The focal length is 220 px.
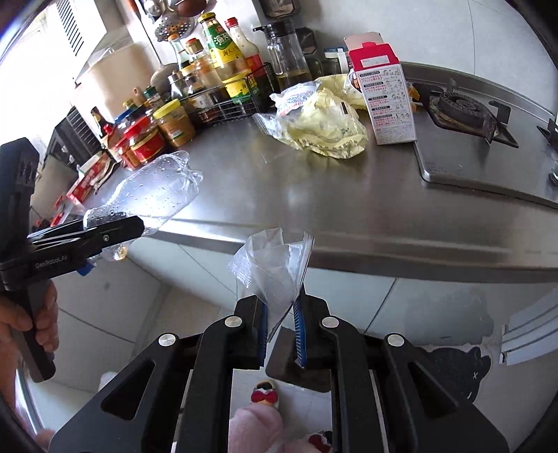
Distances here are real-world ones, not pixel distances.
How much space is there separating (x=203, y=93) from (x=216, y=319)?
39.16 inches

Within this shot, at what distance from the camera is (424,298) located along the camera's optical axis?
255 mm

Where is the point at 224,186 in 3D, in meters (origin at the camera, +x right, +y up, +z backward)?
(-0.075, 0.059, -0.287)

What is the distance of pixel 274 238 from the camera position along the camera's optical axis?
0.119 meters

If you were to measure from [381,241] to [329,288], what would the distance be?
168mm

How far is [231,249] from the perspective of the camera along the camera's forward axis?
23.8cm

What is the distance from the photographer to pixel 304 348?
6.7cm

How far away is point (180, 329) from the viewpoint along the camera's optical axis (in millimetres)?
1014

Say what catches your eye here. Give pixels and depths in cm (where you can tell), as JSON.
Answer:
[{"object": "stove", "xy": [464, 108]}, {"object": "yellow bag", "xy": [324, 131], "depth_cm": 24.5}, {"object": "crumpled clear plastic wrapper", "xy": [274, 268]}, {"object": "red-and-white carton", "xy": [385, 94], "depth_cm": 19.0}]

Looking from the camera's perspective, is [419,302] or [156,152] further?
[156,152]

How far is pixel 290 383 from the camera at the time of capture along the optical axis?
0.463 metres

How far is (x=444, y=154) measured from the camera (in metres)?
0.198

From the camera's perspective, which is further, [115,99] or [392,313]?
[115,99]

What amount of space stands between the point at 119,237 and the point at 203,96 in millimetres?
421

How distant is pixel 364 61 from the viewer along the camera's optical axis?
166 millimetres

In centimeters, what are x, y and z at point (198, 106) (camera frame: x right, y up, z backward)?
(-18.8, 29.2, -42.3)

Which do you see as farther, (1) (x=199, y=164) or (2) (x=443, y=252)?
(1) (x=199, y=164)

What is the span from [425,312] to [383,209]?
27.4 cm
